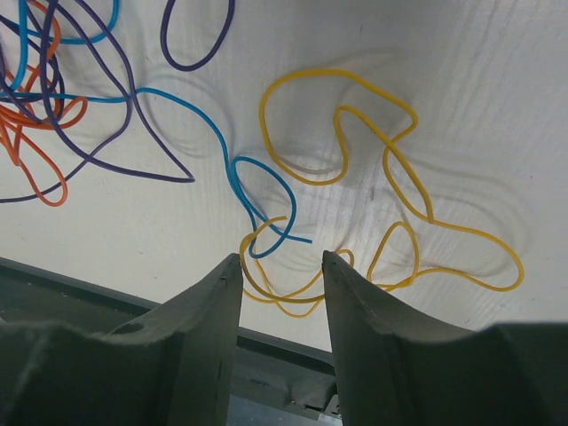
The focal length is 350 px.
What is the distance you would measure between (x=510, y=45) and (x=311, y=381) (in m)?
0.294

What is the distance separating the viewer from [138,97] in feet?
0.487

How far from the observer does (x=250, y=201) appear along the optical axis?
0.574ft

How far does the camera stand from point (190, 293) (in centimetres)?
9.9

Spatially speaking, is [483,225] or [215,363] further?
[483,225]

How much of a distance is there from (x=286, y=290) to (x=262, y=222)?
0.061m

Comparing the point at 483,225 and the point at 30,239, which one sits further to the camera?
the point at 30,239

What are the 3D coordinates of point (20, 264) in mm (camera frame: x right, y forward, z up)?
(-240, 311, -42)

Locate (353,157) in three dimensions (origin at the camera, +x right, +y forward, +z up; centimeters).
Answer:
(2.8, 14.2, 2.5)

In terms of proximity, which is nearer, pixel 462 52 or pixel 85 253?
pixel 462 52

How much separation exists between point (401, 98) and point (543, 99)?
4.3cm

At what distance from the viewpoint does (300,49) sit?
4.62 inches

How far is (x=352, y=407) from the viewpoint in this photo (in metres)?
0.084

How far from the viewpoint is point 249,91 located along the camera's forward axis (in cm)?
13.3

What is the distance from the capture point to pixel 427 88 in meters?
0.115

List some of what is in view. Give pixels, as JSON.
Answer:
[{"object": "yellow cable", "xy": [390, 160]}, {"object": "blue cable", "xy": [234, 177]}]

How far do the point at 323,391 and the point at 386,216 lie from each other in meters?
0.232

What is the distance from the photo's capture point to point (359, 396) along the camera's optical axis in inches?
2.96
